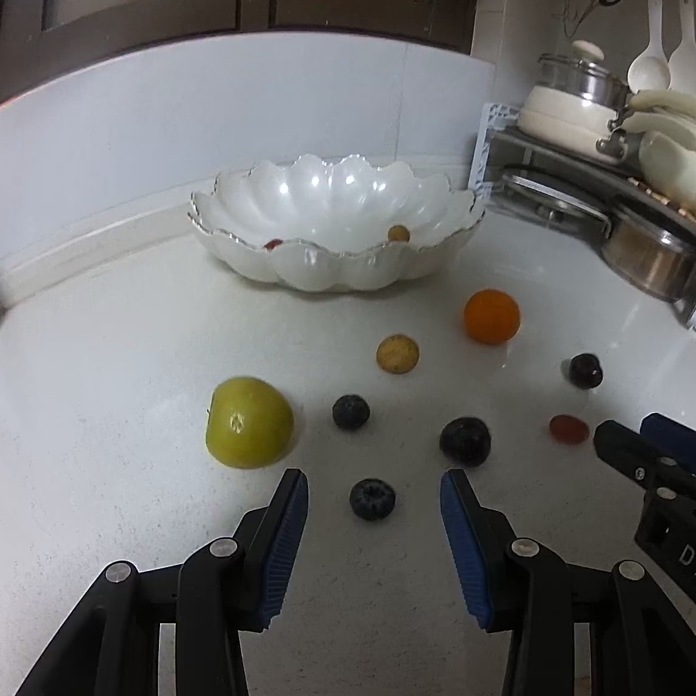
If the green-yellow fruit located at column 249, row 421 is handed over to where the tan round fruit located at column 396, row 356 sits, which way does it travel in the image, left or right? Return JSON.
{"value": "right"}
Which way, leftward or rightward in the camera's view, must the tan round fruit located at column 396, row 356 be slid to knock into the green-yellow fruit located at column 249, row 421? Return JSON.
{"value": "leftward"}
